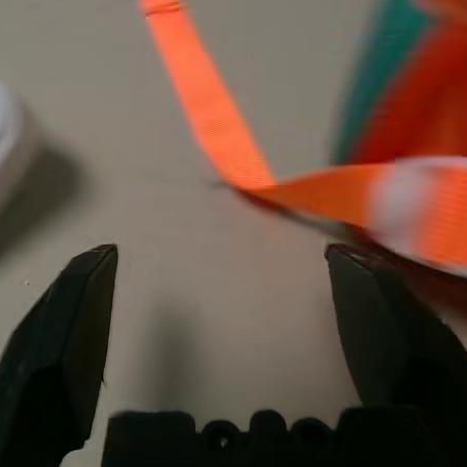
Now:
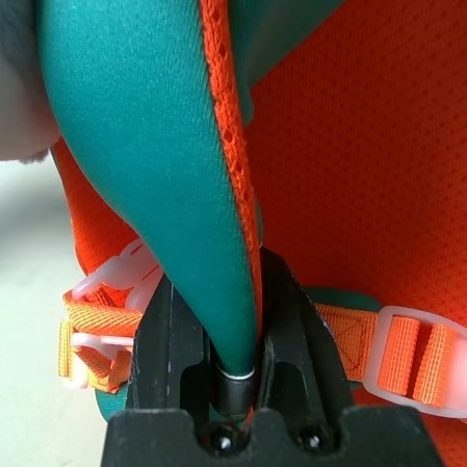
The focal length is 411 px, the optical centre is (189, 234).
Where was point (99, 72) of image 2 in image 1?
out of view
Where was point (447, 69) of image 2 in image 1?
out of view
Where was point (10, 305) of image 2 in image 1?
out of view
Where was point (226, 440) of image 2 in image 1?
on the gripper
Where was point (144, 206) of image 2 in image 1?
out of view
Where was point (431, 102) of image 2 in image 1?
out of view
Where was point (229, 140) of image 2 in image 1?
moved
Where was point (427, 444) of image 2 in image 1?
on the gripper
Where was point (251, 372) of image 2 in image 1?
moved
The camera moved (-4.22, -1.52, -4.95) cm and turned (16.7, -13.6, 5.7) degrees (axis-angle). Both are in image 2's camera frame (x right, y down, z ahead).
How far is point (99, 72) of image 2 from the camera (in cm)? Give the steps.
Same point in image 1: out of view, so can't triangulate
Estimated depth ≈ 6.0 cm
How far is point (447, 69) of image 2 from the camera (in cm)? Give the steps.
Same point in image 1: out of view, so can't triangulate
Estimated depth ≈ 9.9 cm
